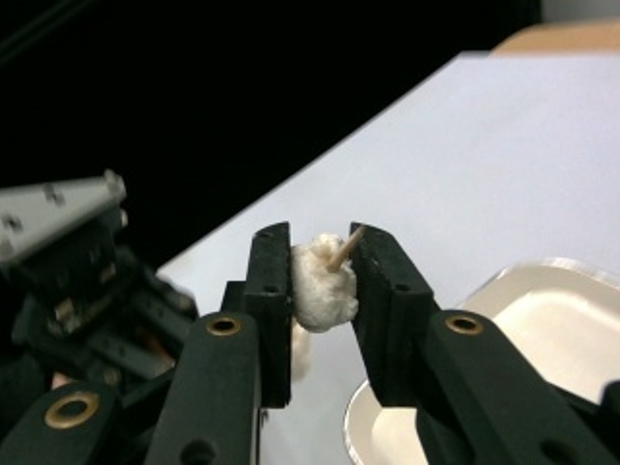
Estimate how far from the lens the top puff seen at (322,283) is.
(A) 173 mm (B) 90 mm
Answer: B
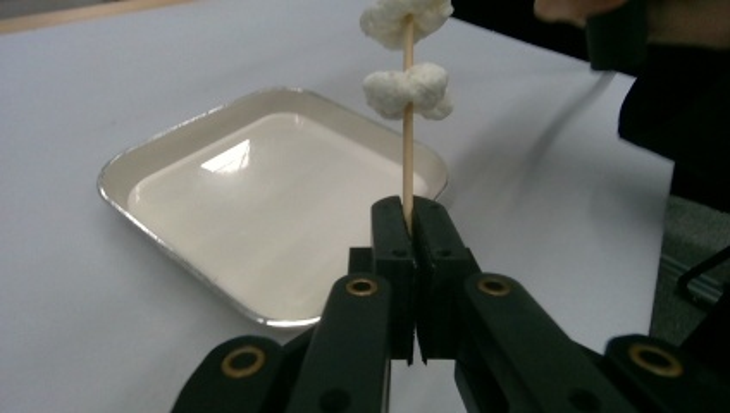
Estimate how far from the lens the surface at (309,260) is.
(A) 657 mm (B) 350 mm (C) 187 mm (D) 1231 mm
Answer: C
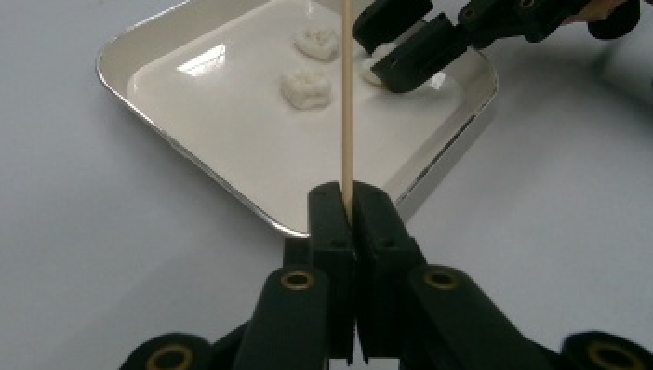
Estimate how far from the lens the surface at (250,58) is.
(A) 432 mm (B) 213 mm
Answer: B
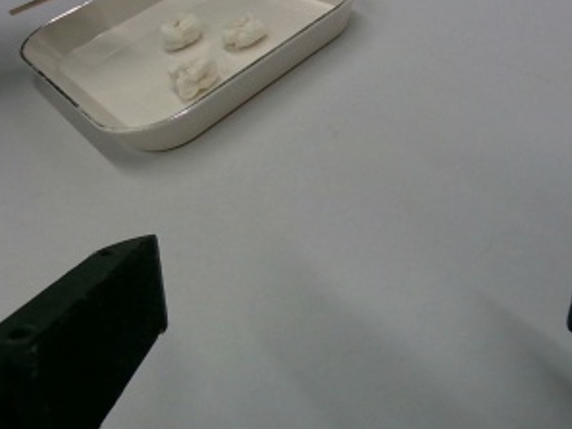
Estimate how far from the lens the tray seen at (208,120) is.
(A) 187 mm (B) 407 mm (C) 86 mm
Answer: A
